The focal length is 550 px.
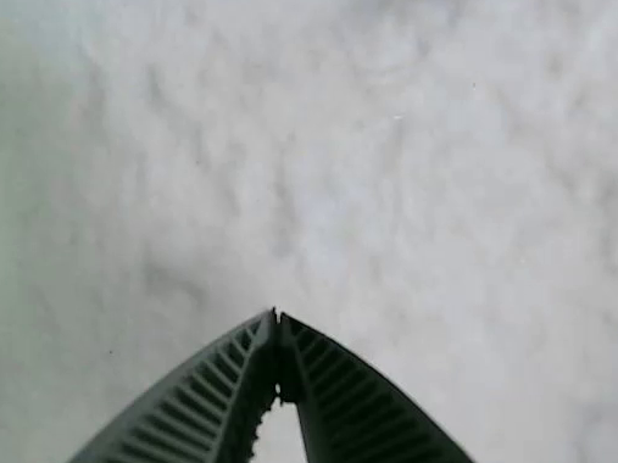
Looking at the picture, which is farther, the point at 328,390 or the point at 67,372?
the point at 67,372

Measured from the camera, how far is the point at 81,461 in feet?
0.268

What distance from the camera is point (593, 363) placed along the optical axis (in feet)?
0.463

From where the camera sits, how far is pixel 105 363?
0.153 m

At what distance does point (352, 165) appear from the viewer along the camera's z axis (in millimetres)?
147

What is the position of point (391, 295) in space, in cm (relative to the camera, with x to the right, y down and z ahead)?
(2.2, 1.7, 14.6)

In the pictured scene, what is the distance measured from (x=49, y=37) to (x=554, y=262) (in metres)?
0.149

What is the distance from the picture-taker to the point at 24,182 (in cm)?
15.5

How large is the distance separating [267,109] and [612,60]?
8.8 centimetres

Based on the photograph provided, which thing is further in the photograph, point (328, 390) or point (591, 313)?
point (591, 313)

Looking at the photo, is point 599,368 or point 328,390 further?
point 599,368

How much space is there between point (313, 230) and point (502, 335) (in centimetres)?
5.5

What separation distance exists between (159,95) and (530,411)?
0.419 feet

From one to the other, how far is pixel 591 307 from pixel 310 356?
77mm

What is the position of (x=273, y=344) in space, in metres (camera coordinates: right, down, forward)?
(-0.008, 0.024, 0.119)

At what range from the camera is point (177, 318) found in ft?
0.495

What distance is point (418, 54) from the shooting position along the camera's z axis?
0.145 metres

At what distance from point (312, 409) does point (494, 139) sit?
8.6 centimetres

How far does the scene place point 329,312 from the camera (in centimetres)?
14.7

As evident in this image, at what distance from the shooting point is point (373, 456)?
0.086 meters

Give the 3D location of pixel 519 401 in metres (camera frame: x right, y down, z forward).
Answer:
(0.053, 0.043, 0.143)
